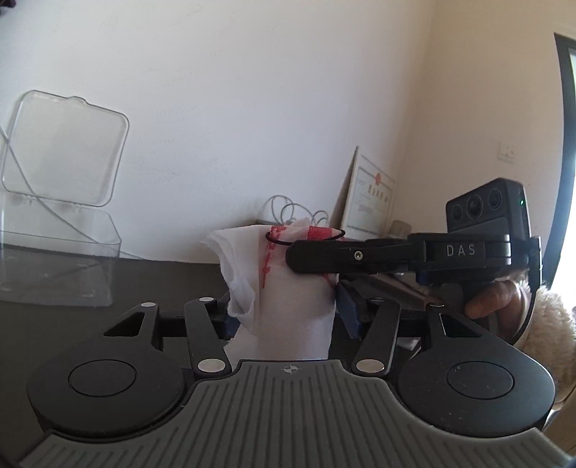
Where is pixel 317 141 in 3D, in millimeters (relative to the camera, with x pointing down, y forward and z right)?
(-249, 790, 70)

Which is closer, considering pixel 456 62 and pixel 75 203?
pixel 75 203

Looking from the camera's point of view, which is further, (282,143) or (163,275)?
(282,143)

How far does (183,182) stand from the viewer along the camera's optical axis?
0.540 m

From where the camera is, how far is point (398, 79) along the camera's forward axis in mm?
1008

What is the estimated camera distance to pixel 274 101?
634 millimetres

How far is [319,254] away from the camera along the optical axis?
0.427 ft

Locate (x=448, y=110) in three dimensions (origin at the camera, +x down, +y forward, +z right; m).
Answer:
(-0.570, 1.112, 0.773)

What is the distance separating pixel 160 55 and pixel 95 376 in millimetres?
548

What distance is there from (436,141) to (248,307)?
1.330m

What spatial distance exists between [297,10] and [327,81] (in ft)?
0.793

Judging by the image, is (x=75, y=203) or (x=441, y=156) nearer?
(x=75, y=203)

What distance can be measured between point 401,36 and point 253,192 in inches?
38.75

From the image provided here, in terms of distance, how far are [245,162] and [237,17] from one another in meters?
0.360

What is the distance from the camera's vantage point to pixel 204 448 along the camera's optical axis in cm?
3.5

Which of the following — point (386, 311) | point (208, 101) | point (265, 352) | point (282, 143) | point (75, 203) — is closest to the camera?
point (386, 311)

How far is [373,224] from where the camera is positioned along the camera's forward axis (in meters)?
1.188

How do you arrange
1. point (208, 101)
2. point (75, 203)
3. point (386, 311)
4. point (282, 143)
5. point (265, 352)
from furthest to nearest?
1. point (282, 143)
2. point (208, 101)
3. point (75, 203)
4. point (265, 352)
5. point (386, 311)

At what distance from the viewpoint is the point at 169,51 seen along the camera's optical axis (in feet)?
1.343

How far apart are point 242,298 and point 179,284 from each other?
465 millimetres

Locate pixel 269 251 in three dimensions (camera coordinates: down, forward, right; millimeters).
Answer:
(13, 129, -12)

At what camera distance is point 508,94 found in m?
0.915

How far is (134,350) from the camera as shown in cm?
6.2
